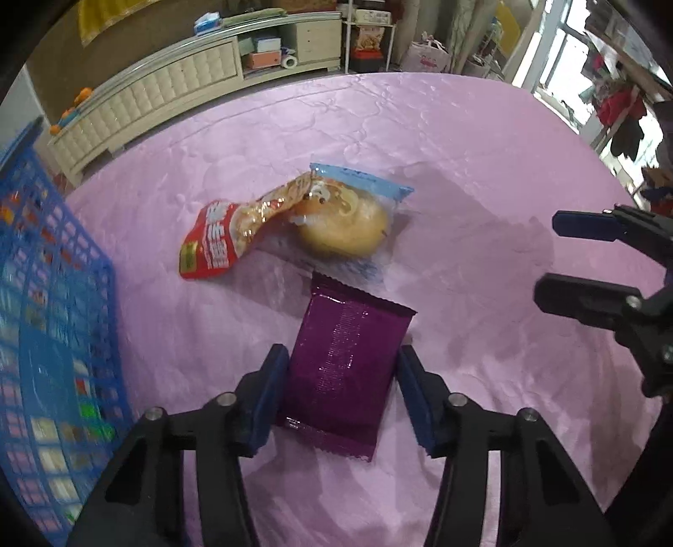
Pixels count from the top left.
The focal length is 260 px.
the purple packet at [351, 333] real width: 5 cm
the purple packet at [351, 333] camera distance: 11 cm
